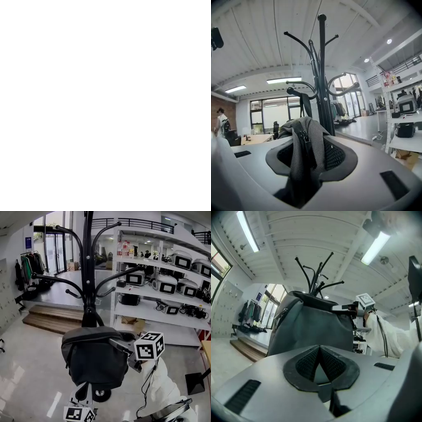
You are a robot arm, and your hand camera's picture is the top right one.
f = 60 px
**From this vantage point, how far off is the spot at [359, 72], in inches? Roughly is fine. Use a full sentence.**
The camera is separated from the spot at [359, 72] by 194 inches.

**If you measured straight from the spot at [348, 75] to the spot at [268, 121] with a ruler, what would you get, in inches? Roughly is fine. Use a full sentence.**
The spot at [348, 75] and the spot at [268, 121] sit about 267 inches from each other.

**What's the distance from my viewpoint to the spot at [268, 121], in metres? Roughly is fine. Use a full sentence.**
The distance between the lens and the spot at [268, 121] is 2.95 metres.

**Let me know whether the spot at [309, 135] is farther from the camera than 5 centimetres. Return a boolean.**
True

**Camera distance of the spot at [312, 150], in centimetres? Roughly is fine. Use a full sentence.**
The z-distance from the camera to the spot at [312, 150] is 8 centimetres.

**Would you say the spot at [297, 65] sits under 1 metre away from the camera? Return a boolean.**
False

